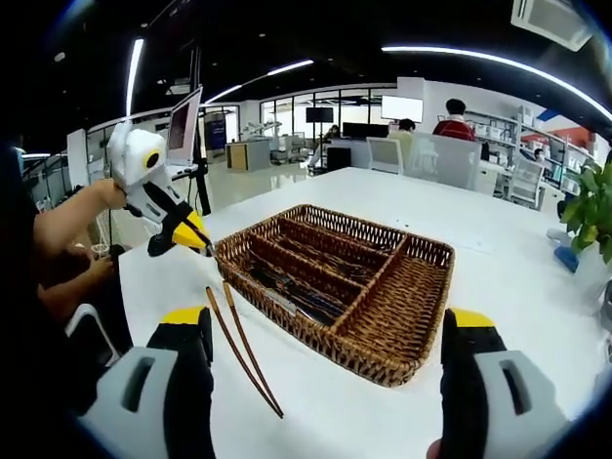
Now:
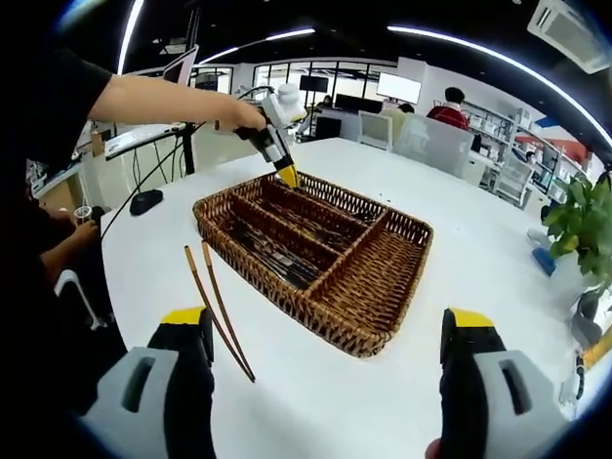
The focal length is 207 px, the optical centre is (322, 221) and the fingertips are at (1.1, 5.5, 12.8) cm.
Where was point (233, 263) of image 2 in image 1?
[256, 302]
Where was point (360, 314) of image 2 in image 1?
[388, 344]
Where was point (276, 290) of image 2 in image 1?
[302, 327]
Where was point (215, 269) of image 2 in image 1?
[238, 309]
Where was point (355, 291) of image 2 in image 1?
[382, 322]
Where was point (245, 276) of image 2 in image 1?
[269, 316]
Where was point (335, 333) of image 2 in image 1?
[364, 366]
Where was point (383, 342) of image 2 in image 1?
[413, 370]
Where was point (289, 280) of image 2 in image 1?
[314, 317]
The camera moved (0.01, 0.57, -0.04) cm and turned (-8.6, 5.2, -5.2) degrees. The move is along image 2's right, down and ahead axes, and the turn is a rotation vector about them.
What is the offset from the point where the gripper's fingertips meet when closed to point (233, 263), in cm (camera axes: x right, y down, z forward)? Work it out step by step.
In image 1: (256, 302)
Lens distortion: small
With the camera's turn undone = (256, 302) rotated by (8.6, -5.2, 5.2) degrees = (232, 263)
Disparity in x = 232 - 233 = -1 px, too small to triangulate
Estimated depth: about 26.4 cm
Right of the camera: about -12.4 cm
Down from the camera: about 5.9 cm
Offset = (right, down, depth) - fingertips = (-12.4, 5.9, 26.4) - (1.1, 5.5, 12.8) = (-13.5, 0.4, 13.6) cm
Would the fingertips close on that exact spot? no
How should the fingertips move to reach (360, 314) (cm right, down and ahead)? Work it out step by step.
In image 1: (388, 344)
Lens distortion: too large to triangulate
Estimated depth: about 23.0 cm
Right of the camera: about 4.6 cm
Down from the camera: about 11.4 cm
Offset = (right, down, depth) - fingertips = (4.6, 11.4, 23.0) - (1.1, 5.5, 12.8) = (3.5, 5.9, 10.2) cm
Would the fingertips close on that exact spot? no
